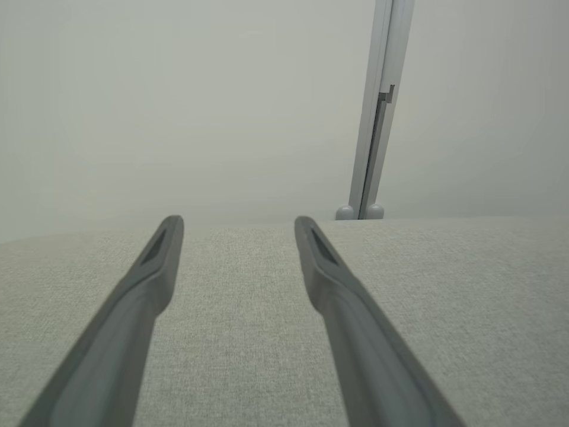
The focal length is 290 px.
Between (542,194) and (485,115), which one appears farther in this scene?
(542,194)

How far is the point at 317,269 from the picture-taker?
81 mm

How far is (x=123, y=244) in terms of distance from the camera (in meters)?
0.34

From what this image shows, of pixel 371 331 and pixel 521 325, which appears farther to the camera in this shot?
pixel 521 325

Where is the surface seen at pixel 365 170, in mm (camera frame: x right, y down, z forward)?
(180, -98, 677)

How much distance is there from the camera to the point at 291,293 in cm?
26.2

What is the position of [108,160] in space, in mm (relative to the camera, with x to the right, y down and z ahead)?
(-385, -117, 592)

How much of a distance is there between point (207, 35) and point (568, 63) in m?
0.71

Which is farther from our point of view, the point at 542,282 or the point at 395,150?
the point at 395,150

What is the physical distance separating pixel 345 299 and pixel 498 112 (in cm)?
75.0

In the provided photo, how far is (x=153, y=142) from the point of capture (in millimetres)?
585

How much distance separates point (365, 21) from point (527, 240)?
1.422 feet

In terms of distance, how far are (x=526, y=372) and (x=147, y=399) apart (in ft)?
0.80

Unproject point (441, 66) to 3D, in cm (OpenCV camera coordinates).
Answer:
(30.3, -28.6, 58.4)

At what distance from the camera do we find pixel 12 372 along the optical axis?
0.18 m

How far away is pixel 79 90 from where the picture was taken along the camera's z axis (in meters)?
0.52

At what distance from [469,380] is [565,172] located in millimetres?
788

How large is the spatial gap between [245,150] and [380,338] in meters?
0.58

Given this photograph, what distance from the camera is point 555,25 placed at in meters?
0.57

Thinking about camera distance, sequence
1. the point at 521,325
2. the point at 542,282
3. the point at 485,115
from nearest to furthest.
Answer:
the point at 521,325 < the point at 542,282 < the point at 485,115

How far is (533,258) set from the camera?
32.2 cm

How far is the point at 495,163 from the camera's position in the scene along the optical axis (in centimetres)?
70.1

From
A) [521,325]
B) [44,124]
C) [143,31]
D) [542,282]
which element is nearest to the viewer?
[521,325]
